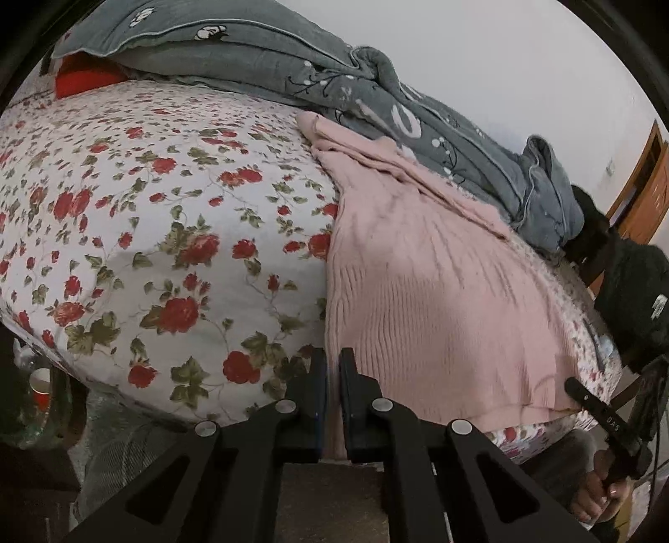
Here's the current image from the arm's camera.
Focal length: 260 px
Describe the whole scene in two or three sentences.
A bed with a white sheet patterned with red roses and green leaves fills most of the view, with a pink ribbed garment laid over its edge and a rumpled grey blanket along the far side. The dark jaws of a gripper reach in from the bottom, and a hand holds a black handle at the lower right. Behind the bed are a pale wall and part of a wooden door or frame.

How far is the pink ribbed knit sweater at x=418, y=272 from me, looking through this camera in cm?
about 17 centimetres

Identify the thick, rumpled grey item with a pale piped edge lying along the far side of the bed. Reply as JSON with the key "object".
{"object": "blanket"}

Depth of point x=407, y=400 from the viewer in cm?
about 13 centimetres

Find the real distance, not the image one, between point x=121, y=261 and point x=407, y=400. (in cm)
about 18 centimetres

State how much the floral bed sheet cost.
The photo doesn't show what the floral sheet cost, so I can't tell.

